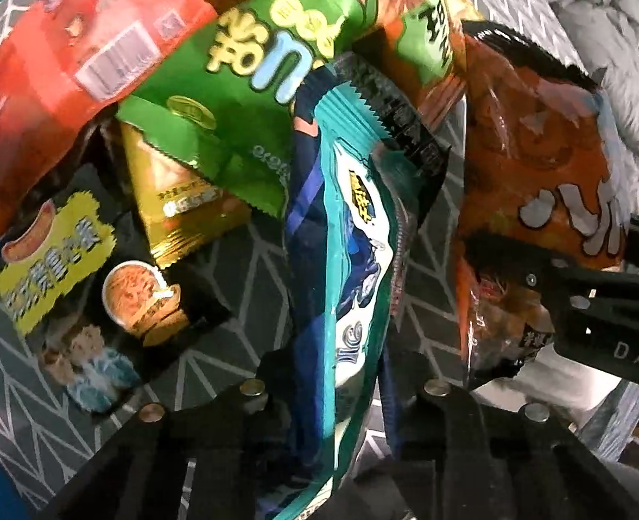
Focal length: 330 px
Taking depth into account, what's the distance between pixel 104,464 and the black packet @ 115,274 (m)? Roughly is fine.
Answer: 0.08 meters.
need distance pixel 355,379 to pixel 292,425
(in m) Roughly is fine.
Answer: 0.02 meters.
